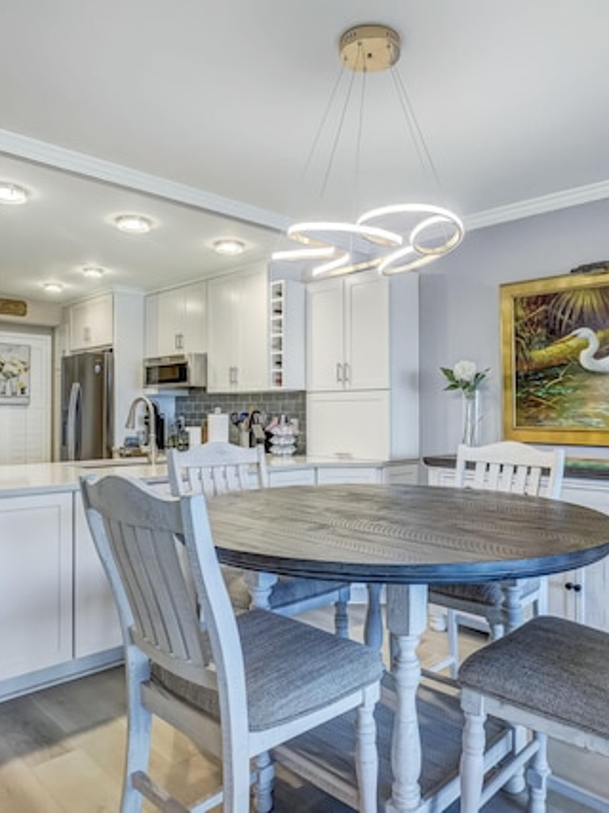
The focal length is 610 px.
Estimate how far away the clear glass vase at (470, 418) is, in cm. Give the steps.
Endpoints: (473, 391), (471, 446)
Physical size ≈ 32.0 cm
Apparent size = sqrt((473 - 471)^2 + (446 - 391)^2) = 55 px
Depth = focal length * physical size / apparent size = 610 * 32.0 / 55 = 354.9 cm
